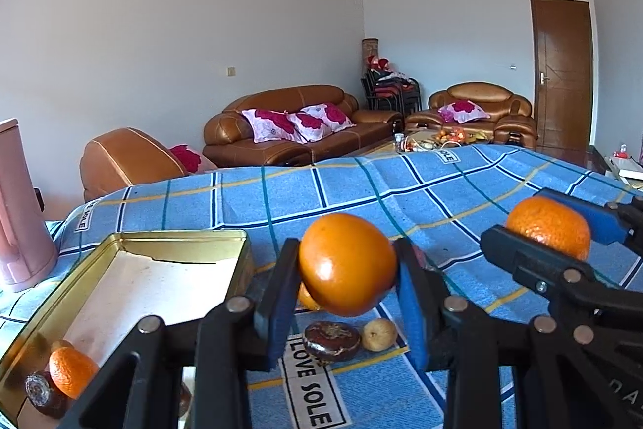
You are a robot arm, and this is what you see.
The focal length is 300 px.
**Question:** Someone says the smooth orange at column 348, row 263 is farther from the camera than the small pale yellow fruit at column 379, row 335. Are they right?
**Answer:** No

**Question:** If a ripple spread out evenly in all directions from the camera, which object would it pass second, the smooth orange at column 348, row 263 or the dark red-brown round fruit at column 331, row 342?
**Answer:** The dark red-brown round fruit

